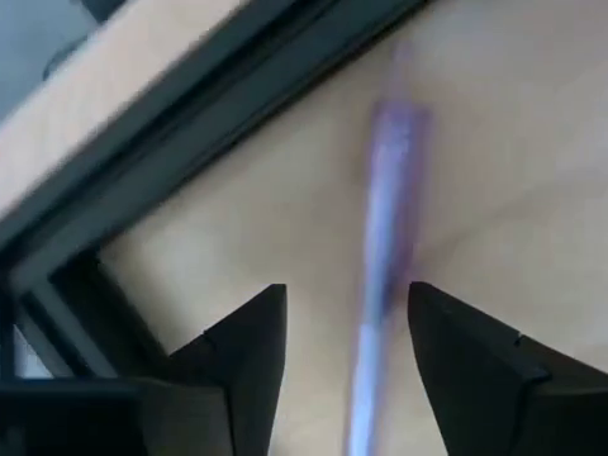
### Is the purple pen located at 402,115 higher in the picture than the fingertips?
Yes.

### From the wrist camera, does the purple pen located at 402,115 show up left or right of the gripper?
Should be right.

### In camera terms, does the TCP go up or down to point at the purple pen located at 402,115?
Shift up.

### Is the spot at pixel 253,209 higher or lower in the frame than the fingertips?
The spot at pixel 253,209 is higher in the frame.

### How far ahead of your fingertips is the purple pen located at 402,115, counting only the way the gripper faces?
0.007 m more.

